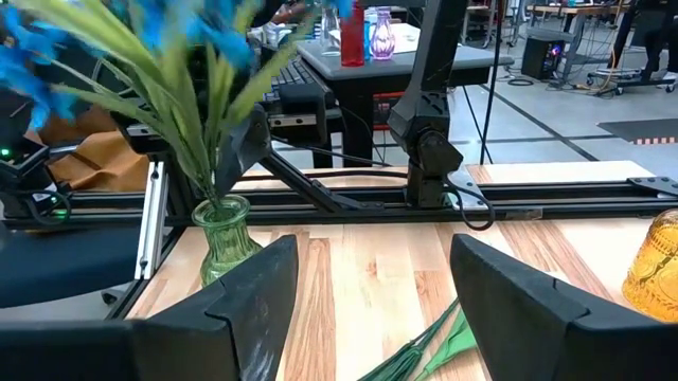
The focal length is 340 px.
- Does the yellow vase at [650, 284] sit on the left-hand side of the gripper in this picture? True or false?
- false
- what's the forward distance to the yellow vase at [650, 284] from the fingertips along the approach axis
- Still 7.5 in.
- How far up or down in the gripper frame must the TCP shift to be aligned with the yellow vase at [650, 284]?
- Looks like 5.9 in down.
